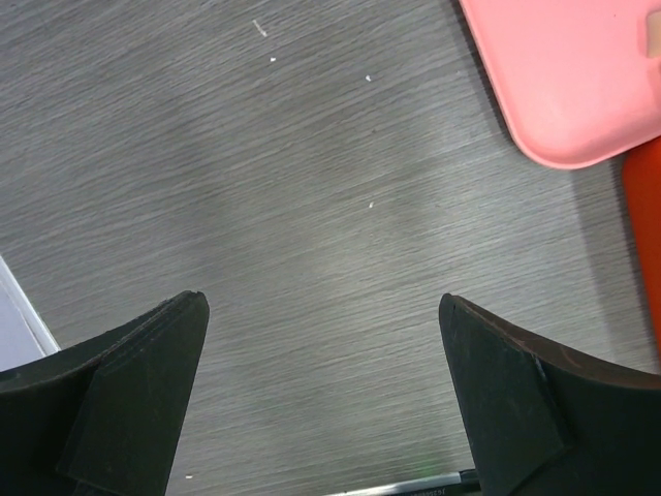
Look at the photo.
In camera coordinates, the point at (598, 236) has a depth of 23.8 cm.
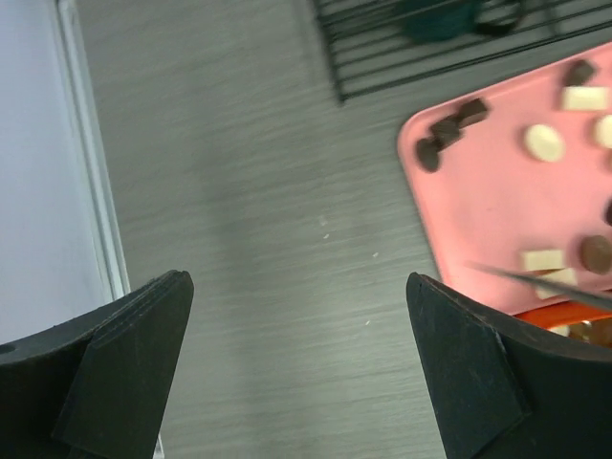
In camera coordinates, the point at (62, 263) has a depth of 44.6 cm.
